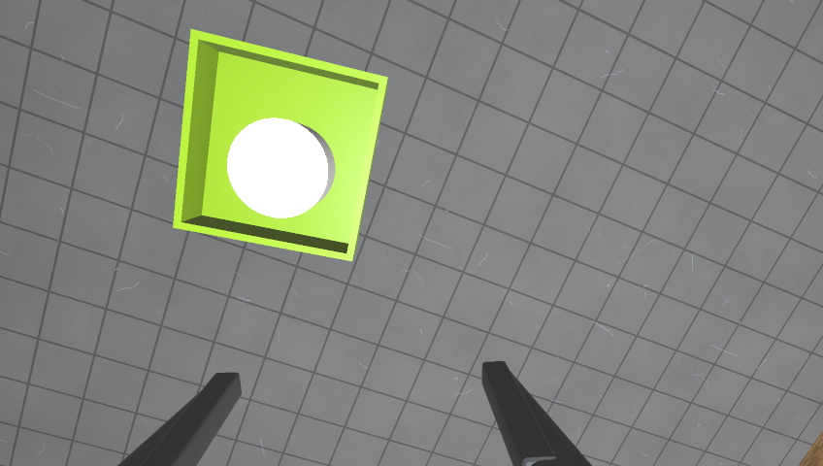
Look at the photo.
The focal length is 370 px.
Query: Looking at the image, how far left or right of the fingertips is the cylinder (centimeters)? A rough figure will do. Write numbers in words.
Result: Five centimetres to the left.
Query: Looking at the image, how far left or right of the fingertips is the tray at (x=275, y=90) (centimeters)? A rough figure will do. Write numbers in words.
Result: Six centimetres to the left.
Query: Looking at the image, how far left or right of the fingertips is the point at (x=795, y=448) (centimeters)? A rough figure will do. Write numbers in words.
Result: Thirty-two centimetres to the right.
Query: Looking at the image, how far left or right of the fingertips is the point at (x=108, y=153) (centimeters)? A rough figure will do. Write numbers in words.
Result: Fifteen centimetres to the left.
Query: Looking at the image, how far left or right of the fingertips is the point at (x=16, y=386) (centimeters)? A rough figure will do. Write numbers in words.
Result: Twenty-three centimetres to the left.
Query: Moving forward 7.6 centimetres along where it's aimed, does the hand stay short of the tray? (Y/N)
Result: Y.
